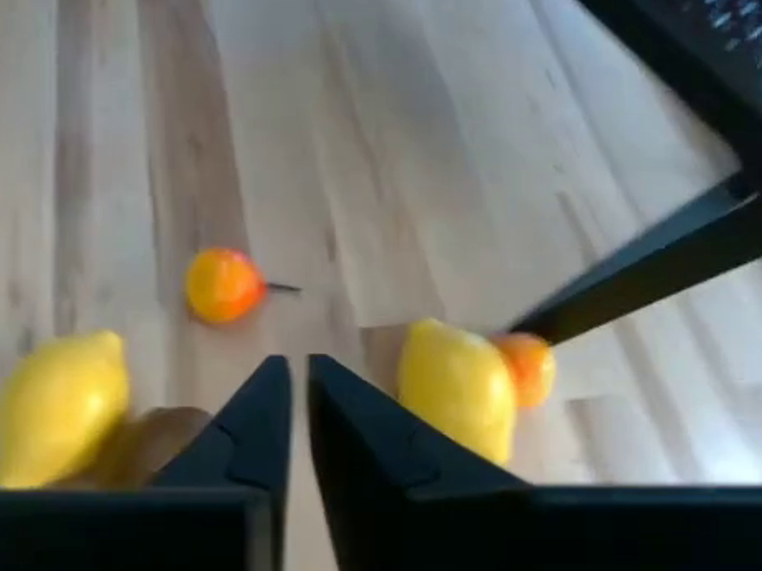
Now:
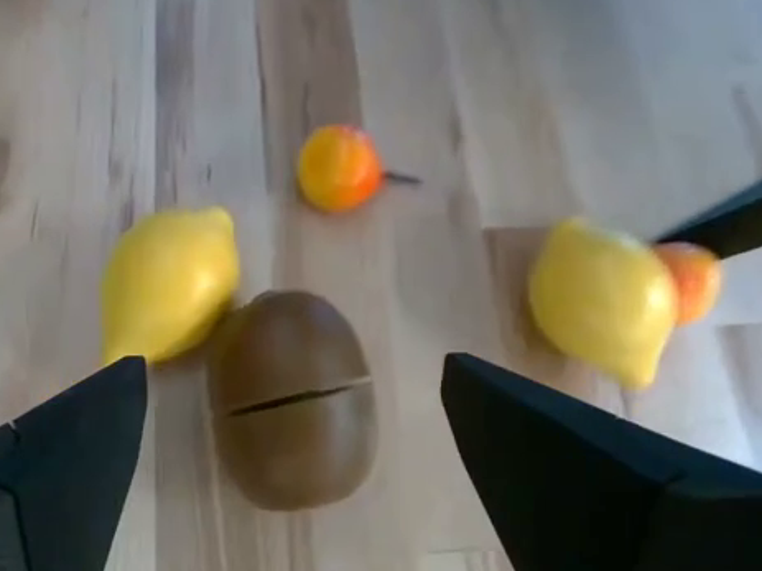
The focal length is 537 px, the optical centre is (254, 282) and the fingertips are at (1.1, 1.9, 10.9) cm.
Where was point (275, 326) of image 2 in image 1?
[159, 445]
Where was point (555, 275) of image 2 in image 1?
[415, 372]
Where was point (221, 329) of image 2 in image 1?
[111, 449]
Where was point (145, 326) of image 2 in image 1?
[35, 454]
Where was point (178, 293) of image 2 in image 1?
[69, 419]
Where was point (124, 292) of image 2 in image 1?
[15, 422]
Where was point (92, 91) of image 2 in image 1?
out of view
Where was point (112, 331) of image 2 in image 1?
[2, 462]
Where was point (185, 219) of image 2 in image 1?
[75, 348]
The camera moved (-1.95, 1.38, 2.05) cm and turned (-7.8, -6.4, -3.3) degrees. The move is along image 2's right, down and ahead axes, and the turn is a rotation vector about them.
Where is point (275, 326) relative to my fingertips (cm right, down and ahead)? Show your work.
In image 1: (159, 445)
Lens distortion: small
Corrected for the turn = (159, 445) rotated by (7.8, 6.4, 3.3) degrees = (215, 362)
Disparity in x = 215 - 275 = -60 px
Pixels from centre = 215 - 254 = -39 px
Depth = (focal length * move right - pixels from centre * move ahead) / disparity = (537 * (-1.95) - (-39) * 2.05) / (-60) = (-1047.15 - (-79.95)) / (-60) = -967.2 / (-60) = 16.1 cm
Right of the camera = (x - centre x) * depth / focal length = (275 - 254) * 16.1 / 537 = 0.6 cm
Down from the camera = (y - centre y) * depth / focal length = (326 - 282) * 16.1 / 537 = 1.3 cm
Offset = (right, down, depth) - fingertips = (0.6, 1.3, 16.1) - (1.1, 1.9, 10.9) = (-0.5, -0.6, 5.2) cm
Between the fingers? no
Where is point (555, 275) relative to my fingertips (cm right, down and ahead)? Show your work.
In image 1: (415, 372)
Lens distortion: small
Corrected for the turn = (415, 372) rotated by (7.8, 6.4, 3.3) degrees = (476, 311)
Disparity in x = 476 - 555 = -79 px
Pixels from centre = 476 - 254 = 222 px
Depth = (focal length * move right - pixels from centre * move ahead) / disparity = (537 * (-1.95) - 222 * 2.05) / (-79) = (-1047.15 - 455.1) / (-79) = -1502.25 / (-79) = 19.0 cm
Right of the camera = (x - centre x) * depth / focal length = (555 - 254) * 19.0 / 537 = 10.6 cm
Down from the camera = (y - centre y) * depth / focal length = (275 - 282) * 19.0 / 537 = -0.2 cm
Offset = (right, down, depth) - fingertips = (10.6, -0.2, 19.0) - (1.1, 1.9, 10.9) = (9.5, -2.1, 8.1) cm
Between the fingers? no
